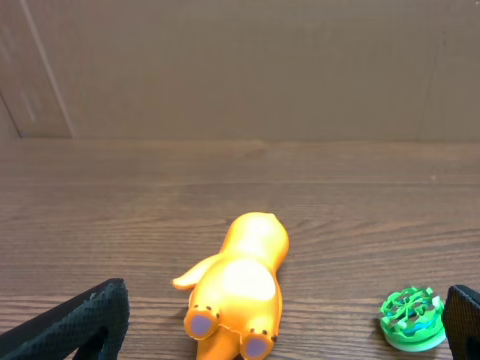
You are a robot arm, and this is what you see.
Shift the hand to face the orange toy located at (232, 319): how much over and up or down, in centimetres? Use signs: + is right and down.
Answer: [-3.7, +10.7]
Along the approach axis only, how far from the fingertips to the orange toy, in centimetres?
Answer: 8.3
